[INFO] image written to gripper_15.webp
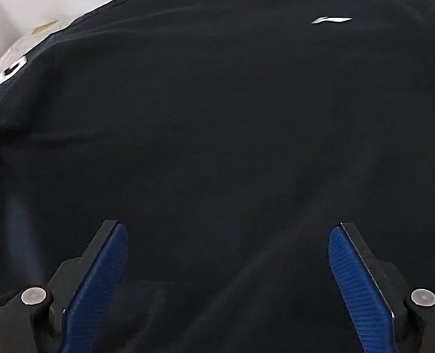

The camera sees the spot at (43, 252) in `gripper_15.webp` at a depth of 0.25 m.
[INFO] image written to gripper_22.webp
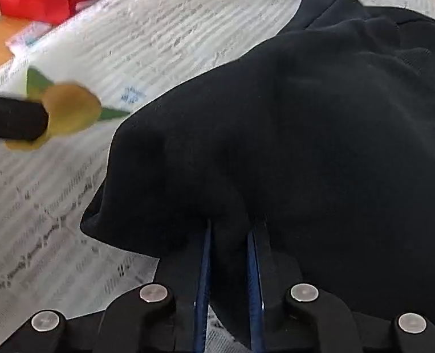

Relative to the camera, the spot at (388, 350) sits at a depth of 0.06 m.
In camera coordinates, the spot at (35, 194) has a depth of 0.17 m.
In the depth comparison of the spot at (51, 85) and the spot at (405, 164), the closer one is the spot at (405, 164).
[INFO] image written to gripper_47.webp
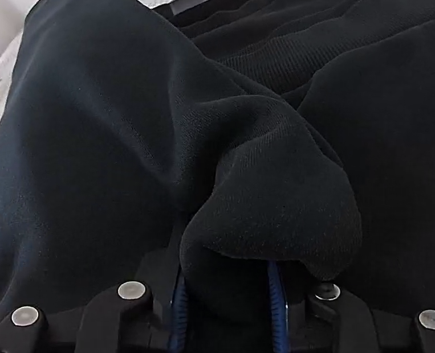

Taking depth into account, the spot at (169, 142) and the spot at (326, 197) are 0.06 m apart.
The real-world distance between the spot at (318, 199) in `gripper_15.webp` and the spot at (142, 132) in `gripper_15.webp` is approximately 0.17 m.
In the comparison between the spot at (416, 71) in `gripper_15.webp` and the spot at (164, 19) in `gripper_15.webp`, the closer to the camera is the spot at (416, 71) in `gripper_15.webp`.
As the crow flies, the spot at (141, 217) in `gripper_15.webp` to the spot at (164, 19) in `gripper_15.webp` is 0.30 m.
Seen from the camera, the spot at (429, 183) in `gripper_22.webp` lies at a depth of 0.12 m.
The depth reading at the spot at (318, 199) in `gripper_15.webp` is 0.24 m.
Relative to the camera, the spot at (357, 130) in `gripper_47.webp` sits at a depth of 0.14 m.
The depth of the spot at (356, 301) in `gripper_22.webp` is 0.11 m.
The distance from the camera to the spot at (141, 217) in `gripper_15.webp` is 0.26 m.
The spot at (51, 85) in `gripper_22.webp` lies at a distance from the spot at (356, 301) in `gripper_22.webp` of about 0.22 m.
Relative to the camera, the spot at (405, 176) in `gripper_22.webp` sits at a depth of 0.12 m.
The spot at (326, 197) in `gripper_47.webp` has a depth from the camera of 0.09 m.
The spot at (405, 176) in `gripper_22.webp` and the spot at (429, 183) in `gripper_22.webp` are 0.01 m apart.
